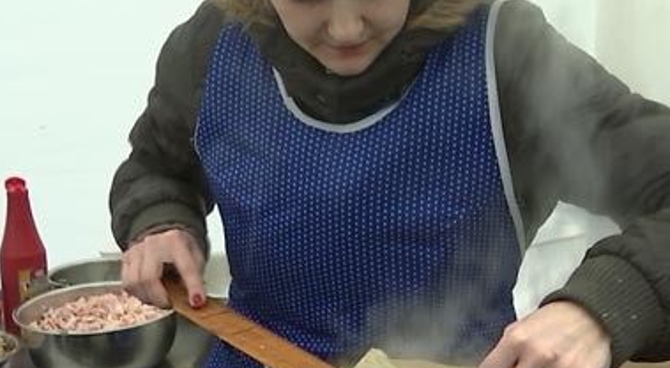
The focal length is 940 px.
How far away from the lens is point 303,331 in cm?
135

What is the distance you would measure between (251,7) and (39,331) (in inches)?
31.5

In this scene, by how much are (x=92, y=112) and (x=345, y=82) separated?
3.03ft

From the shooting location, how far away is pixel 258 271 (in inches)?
53.3

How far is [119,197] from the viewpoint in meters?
1.45

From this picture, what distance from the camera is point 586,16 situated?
5.91ft

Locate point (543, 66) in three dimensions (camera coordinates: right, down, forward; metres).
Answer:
(0.26, -0.15, 1.17)

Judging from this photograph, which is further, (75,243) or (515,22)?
(75,243)

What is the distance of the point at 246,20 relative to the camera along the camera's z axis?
4.15ft

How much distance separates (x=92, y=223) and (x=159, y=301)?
892mm

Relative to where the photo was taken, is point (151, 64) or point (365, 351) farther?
point (151, 64)

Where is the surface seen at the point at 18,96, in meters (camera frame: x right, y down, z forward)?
(-0.63, -0.18, 1.92)

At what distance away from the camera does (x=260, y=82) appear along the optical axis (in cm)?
131

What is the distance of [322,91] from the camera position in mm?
1226

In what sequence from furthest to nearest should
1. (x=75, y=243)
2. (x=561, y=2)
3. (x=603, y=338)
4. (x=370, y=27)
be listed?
(x=75, y=243) → (x=561, y=2) → (x=370, y=27) → (x=603, y=338)

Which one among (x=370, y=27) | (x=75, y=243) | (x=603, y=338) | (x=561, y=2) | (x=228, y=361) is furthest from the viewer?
(x=75, y=243)

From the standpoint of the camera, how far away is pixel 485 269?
127cm

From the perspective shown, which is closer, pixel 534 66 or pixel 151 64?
pixel 534 66

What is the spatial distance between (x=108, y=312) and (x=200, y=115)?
658mm

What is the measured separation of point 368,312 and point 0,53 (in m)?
1.01

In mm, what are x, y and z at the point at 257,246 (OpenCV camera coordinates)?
(-107, 86, 1328)

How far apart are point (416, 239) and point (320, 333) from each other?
8.0 inches

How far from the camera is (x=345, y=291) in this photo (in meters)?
1.29
